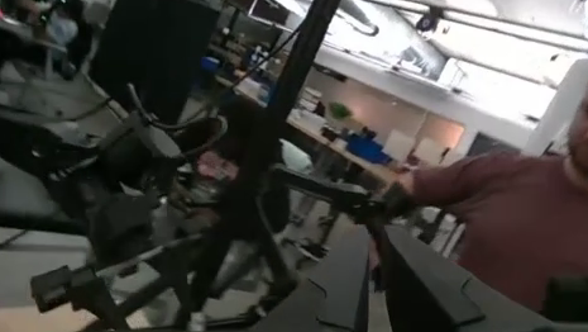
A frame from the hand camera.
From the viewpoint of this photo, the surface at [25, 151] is 0.49 meters away.
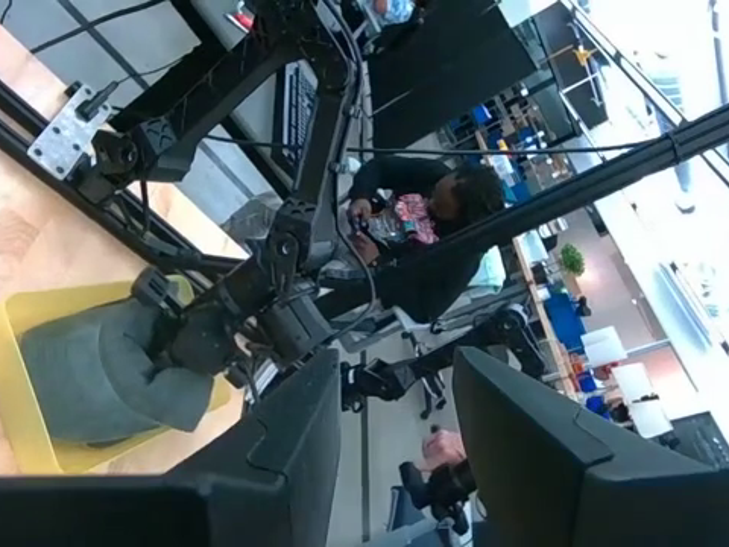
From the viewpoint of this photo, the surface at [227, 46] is 0.90 meters away.
